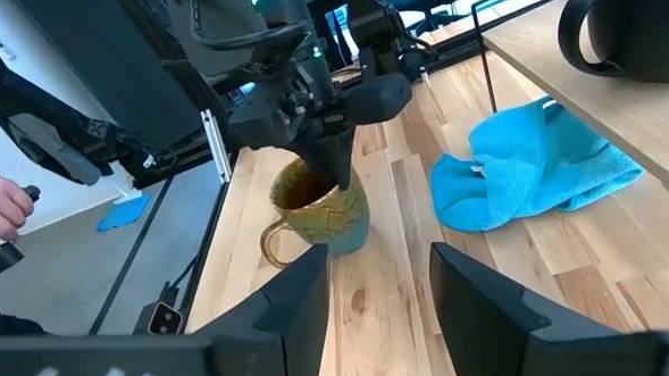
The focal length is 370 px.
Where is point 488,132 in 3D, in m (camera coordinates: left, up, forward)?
(-0.199, 0.071, 0.467)

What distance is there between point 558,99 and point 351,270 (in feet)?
0.931

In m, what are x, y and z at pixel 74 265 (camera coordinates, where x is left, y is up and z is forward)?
(1.807, -0.539, 2.621)

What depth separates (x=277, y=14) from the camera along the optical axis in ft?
0.835

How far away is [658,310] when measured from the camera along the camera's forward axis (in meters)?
0.285

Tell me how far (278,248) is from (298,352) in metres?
0.476

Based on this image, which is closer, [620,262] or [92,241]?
[620,262]

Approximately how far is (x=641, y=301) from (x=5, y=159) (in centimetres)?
366.8

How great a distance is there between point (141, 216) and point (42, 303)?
0.780m

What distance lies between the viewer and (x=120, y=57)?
2.713m

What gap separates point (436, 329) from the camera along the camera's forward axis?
0.353 m

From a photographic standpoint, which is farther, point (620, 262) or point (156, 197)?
point (156, 197)

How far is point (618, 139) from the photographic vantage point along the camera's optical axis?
9.65 inches

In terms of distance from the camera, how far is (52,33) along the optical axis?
8.416 ft

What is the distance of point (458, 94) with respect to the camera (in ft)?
2.027

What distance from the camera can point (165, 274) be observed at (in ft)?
6.871

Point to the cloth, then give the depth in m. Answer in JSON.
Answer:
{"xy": [536, 172], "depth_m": 0.405}

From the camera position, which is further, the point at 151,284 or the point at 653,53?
the point at 151,284
